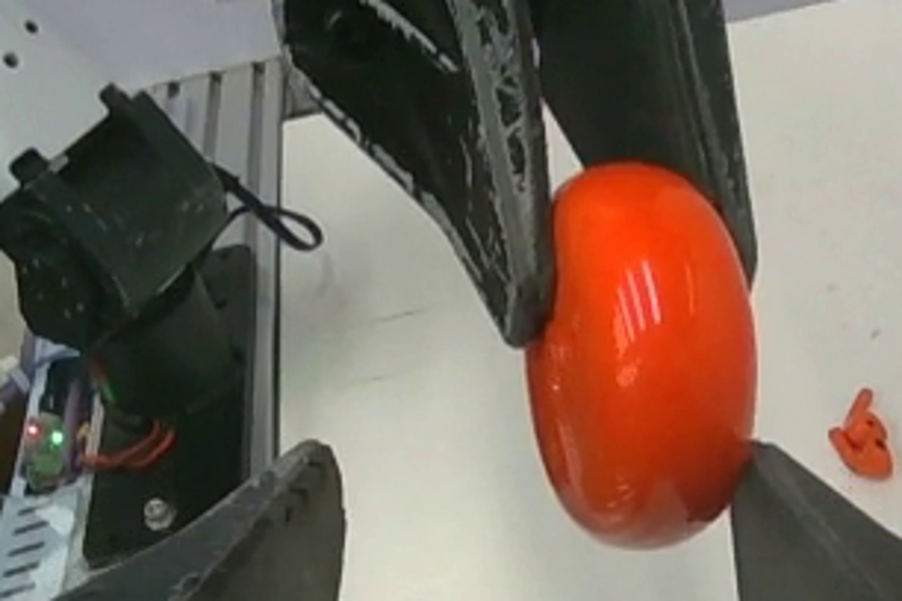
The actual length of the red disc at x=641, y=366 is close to 0.05 metres.
